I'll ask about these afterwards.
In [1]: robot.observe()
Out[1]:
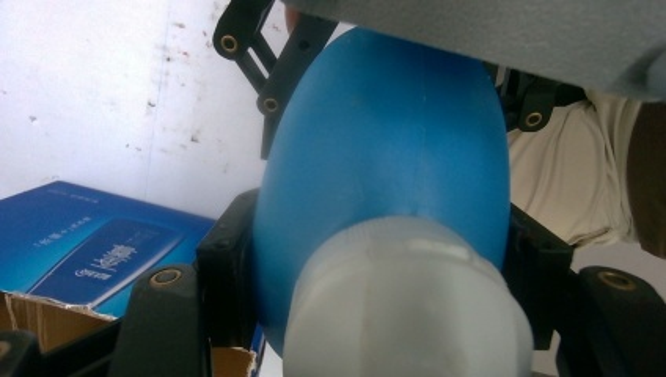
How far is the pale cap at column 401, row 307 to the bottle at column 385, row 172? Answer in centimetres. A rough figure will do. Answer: 3 cm
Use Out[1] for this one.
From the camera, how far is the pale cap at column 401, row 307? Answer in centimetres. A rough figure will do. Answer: 5 cm
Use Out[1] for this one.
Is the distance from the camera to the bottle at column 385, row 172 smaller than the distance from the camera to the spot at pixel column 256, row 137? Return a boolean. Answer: true
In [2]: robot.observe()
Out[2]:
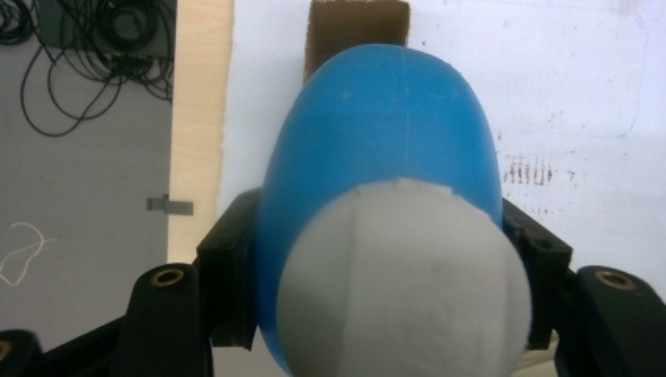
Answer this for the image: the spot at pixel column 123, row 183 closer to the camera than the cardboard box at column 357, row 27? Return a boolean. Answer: false
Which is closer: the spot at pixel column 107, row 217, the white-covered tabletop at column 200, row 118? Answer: the white-covered tabletop at column 200, row 118
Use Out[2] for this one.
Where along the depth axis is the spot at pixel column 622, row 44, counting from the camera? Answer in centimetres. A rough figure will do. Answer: 49 cm
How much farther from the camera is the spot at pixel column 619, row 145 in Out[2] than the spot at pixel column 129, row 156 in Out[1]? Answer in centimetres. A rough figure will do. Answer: 16 cm
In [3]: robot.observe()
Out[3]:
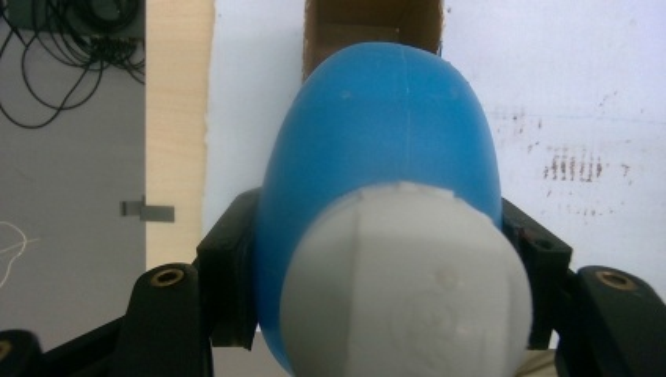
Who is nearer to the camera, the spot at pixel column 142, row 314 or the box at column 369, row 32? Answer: the spot at pixel column 142, row 314
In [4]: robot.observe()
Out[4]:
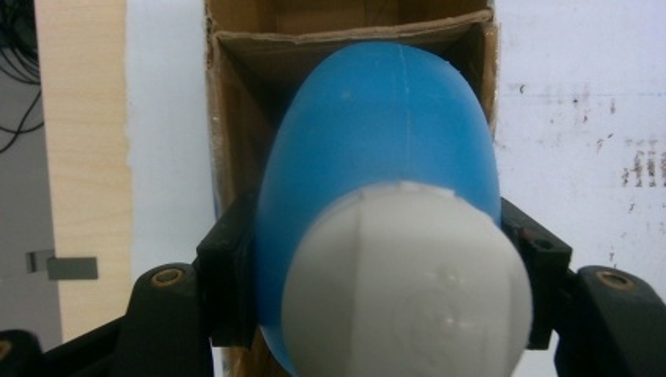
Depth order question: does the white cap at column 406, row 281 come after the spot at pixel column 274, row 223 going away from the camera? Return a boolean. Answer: false
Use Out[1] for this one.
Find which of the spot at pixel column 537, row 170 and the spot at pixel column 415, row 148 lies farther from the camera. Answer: the spot at pixel column 537, row 170
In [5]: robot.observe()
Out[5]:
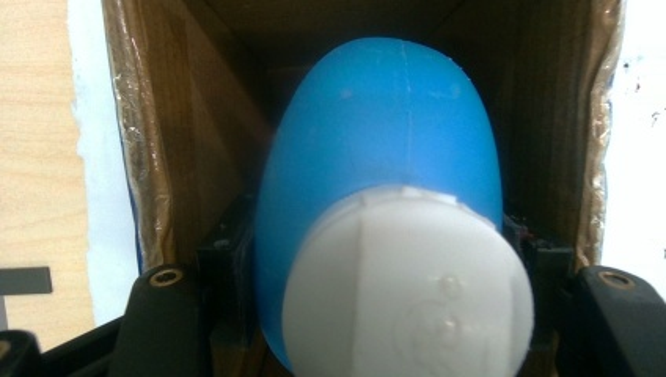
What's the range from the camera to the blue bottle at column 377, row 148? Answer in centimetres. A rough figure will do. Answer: 7 cm
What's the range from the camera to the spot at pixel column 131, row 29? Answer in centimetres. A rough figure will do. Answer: 7 cm
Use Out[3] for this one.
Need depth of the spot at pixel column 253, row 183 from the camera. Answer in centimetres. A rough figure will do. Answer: 41 cm
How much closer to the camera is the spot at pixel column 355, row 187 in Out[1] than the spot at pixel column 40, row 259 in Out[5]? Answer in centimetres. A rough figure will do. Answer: 18 cm
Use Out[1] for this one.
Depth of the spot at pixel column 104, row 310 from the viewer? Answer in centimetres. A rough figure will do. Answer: 21 cm
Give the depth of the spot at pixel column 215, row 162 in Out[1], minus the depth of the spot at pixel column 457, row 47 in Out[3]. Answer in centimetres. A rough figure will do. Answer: -6 cm
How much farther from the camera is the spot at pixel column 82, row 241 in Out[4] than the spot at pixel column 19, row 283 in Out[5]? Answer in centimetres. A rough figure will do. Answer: 5 cm
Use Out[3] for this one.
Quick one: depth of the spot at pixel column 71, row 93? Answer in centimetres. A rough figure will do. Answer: 96 cm
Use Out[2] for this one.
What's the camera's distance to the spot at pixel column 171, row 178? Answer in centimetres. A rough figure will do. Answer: 51 cm
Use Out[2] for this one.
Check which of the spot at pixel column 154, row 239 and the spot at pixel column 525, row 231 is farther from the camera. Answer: the spot at pixel column 154, row 239
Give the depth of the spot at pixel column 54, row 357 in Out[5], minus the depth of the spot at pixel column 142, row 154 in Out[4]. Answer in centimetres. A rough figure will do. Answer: -22 cm
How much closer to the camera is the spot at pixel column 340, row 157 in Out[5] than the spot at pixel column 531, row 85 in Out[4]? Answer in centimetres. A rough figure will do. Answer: 21 cm
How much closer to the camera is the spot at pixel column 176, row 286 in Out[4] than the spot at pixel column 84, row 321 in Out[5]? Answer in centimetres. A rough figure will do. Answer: 19 cm
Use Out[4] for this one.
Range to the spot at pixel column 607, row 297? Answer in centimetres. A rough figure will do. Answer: 6 cm
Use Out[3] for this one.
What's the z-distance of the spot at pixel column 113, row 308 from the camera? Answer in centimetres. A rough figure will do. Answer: 104 cm
